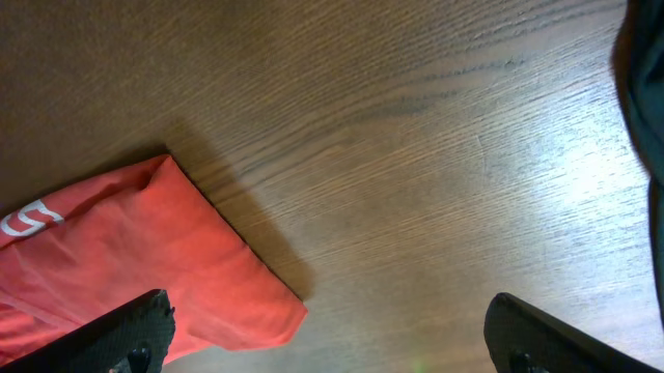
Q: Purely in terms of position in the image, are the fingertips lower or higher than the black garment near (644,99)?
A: lower
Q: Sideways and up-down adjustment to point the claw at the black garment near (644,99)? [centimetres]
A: 16.0 cm right and 4.0 cm up
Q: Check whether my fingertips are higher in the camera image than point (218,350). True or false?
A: true
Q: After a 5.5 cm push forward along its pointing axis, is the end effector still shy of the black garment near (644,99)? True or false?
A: true
